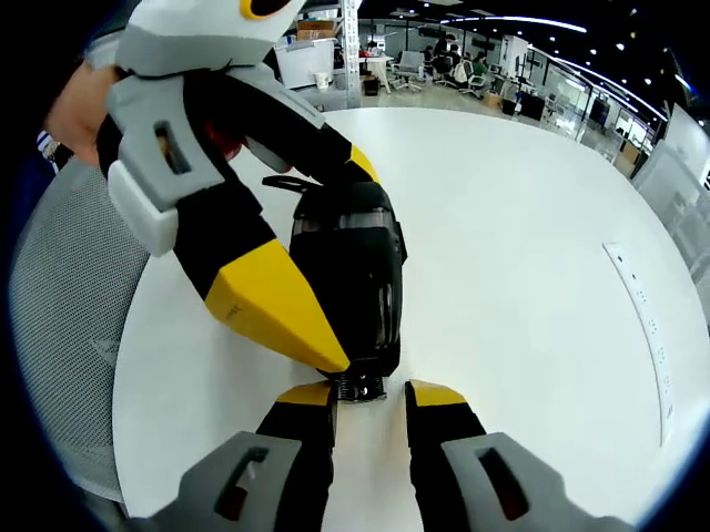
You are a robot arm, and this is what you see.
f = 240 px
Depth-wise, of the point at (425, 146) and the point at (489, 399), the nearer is the point at (489, 399).
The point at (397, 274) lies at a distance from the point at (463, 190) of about 19.8 cm.
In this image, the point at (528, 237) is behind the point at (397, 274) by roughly 10.5 cm.
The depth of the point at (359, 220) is 8.2 cm.
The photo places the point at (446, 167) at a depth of 25.9 cm.
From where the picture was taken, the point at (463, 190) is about 23.2 cm away.
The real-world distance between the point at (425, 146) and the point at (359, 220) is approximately 28.2 cm.
